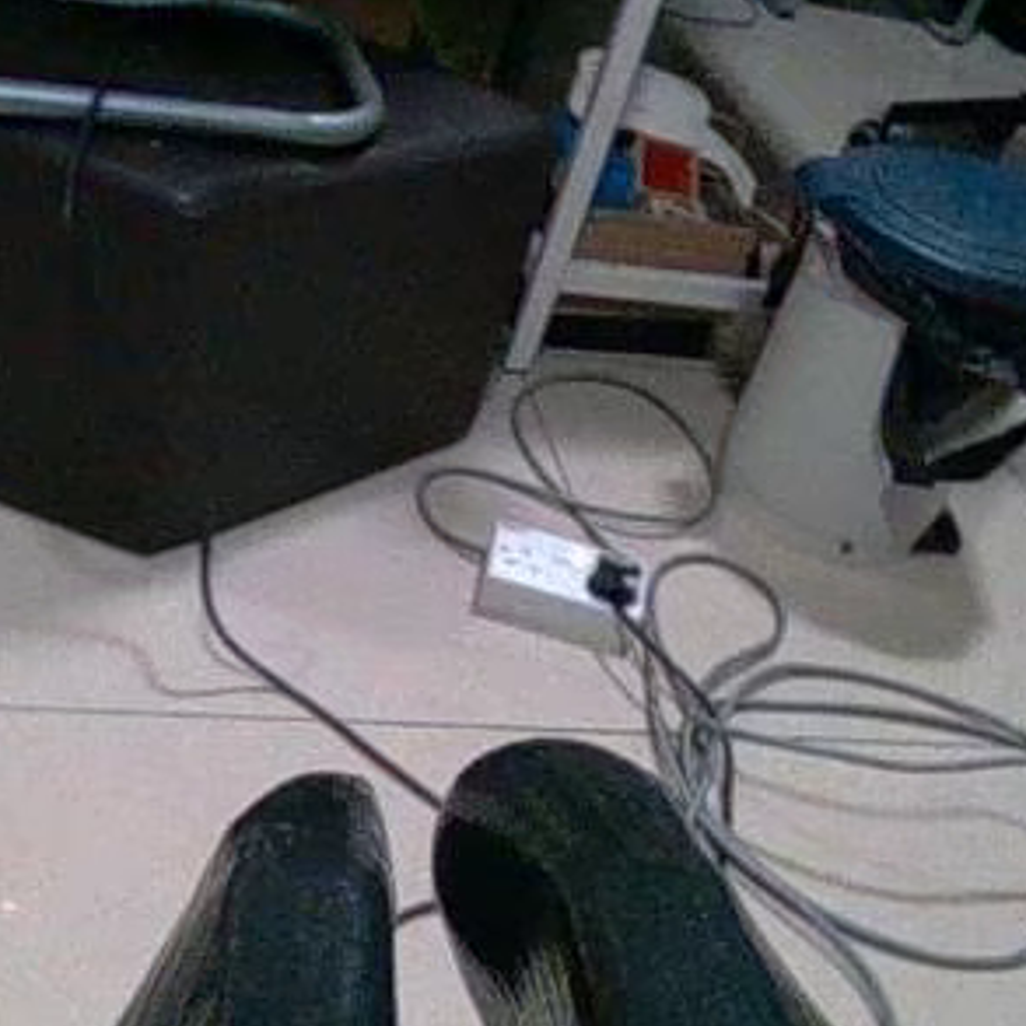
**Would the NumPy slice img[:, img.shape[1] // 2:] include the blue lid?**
yes

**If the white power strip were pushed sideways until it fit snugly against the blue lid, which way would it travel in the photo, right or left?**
right

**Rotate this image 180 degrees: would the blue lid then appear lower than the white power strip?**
yes

